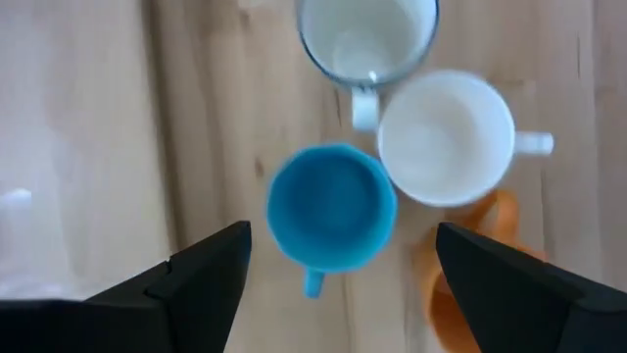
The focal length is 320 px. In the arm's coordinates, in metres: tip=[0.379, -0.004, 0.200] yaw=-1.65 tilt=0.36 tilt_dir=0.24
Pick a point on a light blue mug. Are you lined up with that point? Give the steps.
Light blue mug: pixel (331, 206)
Where the gripper would land: (351, 198)
Error right in the picture ≈ -0.018 m
Error up in the picture ≈ -0.007 m
Picture right, in the arm's axes = (cos(yaw), sin(yaw)) = (cos(-1.65), sin(-1.65)) = (-0.079, -0.997)
Picture up, in the arm's axes = (-sin(yaw), cos(yaw)) = (0.997, -0.079)
Move = error right × picture right + error up × picture up = -0.018 × (-0.079, -0.997) + (-0.007) × (0.997, -0.079) = (-0.006, 0.018) m
New position = tip + move = (0.379, -0.004) + (-0.006, 0.018) = (0.373, 0.014) m
Length of the move = √((-0.006)² + 0.018²) = 0.019 m
Lined up (within 0.02 m)? 0.019 < 0.02, so yes
